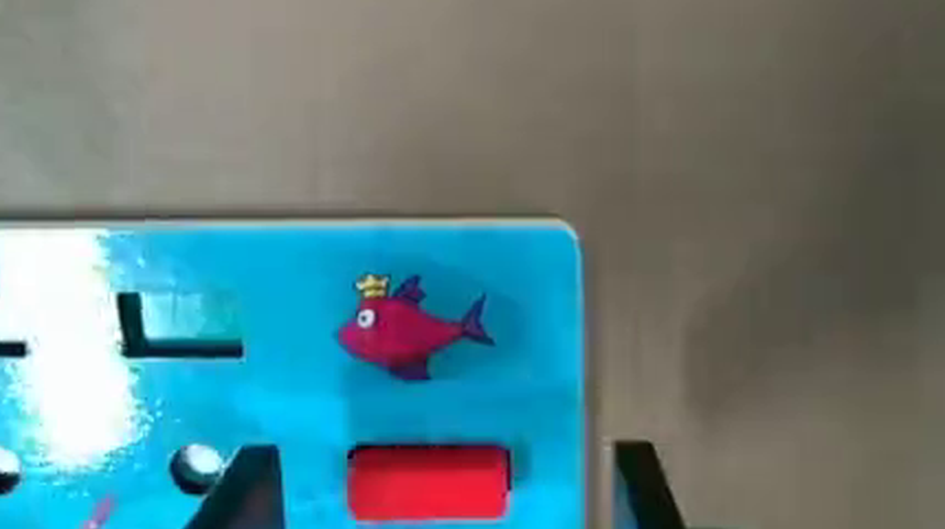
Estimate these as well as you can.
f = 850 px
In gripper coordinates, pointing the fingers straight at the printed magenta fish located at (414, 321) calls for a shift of 0.009 metres left and 0.023 metres up.
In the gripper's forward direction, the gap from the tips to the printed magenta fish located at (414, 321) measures 0.019 metres.
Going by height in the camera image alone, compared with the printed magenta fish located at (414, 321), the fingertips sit lower.
